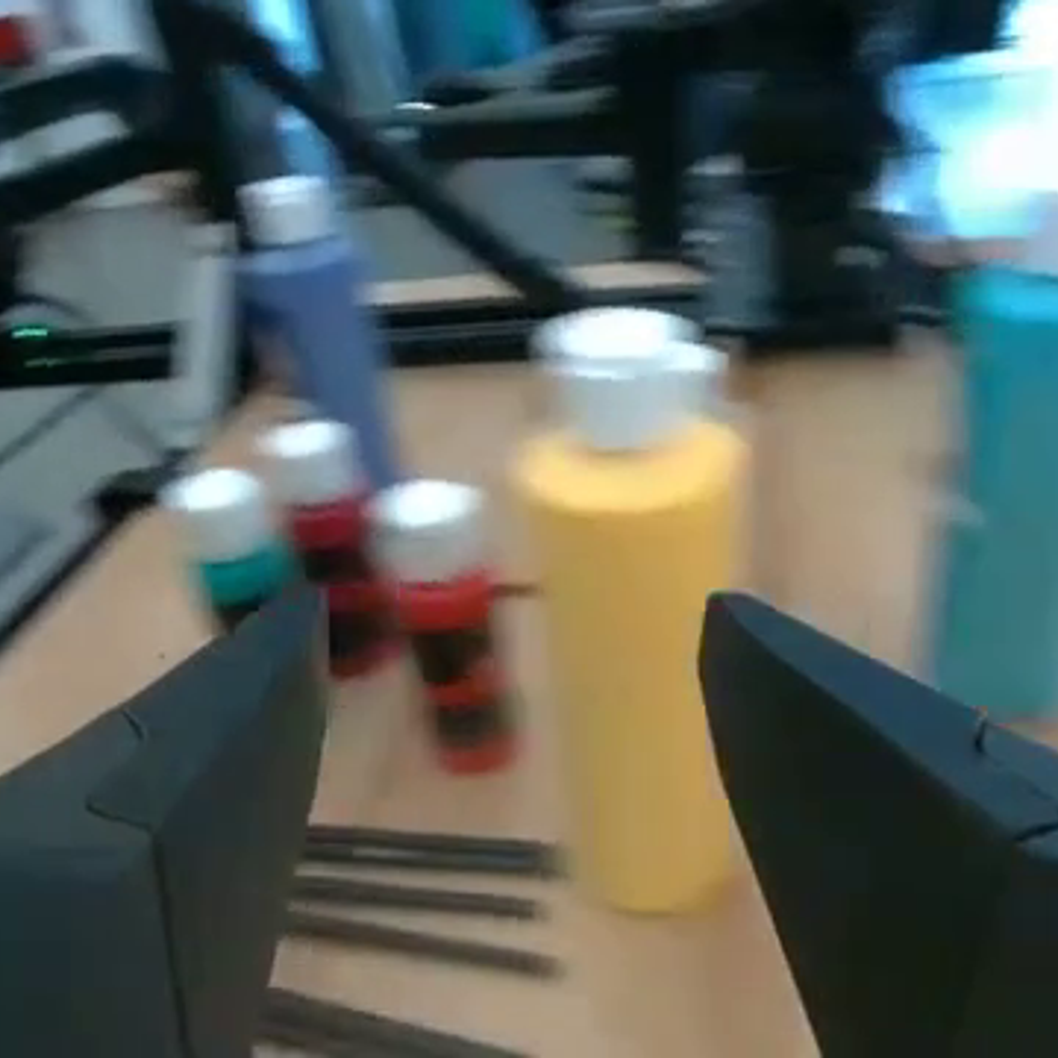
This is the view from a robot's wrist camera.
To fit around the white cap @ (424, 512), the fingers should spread 3.3 cm.
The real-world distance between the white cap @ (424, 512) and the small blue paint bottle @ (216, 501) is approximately 7.4 cm.
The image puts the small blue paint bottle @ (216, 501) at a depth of 31.0 cm.
